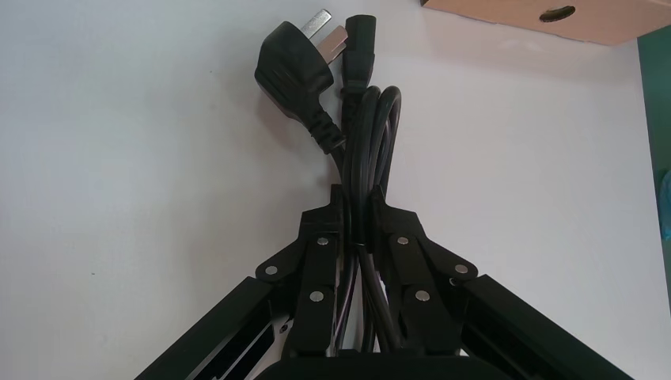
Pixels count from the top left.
| the surface at (x=228, y=97) camera range | 168 mm |
| depth to the surface at (x=430, y=102) | 215 mm |
| lens-to-surface at (x=297, y=204) distance | 179 mm |
| point-to-point distance the surface at (x=297, y=204)–the surface at (x=622, y=324) | 285 mm |
| the surface at (x=518, y=246) depth estimate | 236 mm |
| deeper of the surface at (x=495, y=115) and the surface at (x=622, y=324) | The surface at (x=622, y=324) |
| lens-to-surface at (x=512, y=90) distance | 245 mm |
| Euclidean the surface at (x=430, y=102)–the surface at (x=518, y=246) | 116 mm |
